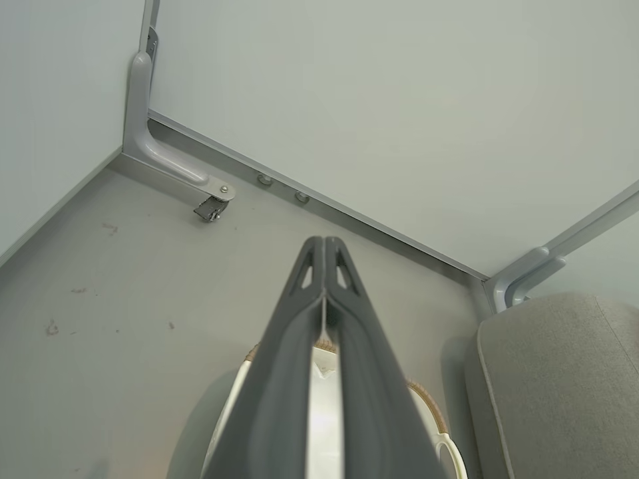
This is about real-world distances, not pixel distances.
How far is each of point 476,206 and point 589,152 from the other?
23.0cm

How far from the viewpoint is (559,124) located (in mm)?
586

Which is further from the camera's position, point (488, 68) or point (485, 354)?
point (485, 354)

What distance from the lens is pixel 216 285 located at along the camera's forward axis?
1.896 ft

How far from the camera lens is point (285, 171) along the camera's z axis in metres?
0.72

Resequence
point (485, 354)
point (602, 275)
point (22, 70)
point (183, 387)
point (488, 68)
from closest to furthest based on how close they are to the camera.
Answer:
point (22, 70)
point (183, 387)
point (488, 68)
point (485, 354)
point (602, 275)

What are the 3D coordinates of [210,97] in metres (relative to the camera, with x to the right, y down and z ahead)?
(-0.212, -0.277, 0.613)

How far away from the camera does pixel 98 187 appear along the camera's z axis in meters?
0.58

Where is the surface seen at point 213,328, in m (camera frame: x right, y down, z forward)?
(-0.172, 0.145, 0.529)

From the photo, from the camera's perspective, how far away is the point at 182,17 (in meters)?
0.52

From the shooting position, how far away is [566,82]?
535mm

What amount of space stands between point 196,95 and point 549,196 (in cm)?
76.9

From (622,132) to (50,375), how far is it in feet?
3.29

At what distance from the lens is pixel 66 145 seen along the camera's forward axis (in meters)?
0.39

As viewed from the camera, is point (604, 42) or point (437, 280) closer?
point (604, 42)

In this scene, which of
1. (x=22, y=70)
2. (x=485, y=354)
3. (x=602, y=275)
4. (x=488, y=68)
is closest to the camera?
(x=22, y=70)

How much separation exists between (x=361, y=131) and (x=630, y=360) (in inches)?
21.97

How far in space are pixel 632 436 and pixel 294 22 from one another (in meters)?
0.75

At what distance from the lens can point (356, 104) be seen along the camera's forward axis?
23.48 inches

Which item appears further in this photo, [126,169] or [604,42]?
[126,169]

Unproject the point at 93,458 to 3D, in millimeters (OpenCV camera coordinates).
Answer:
(-265, 258, 367)

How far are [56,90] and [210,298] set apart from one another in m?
0.36

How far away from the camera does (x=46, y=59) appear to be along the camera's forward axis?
29.0 cm
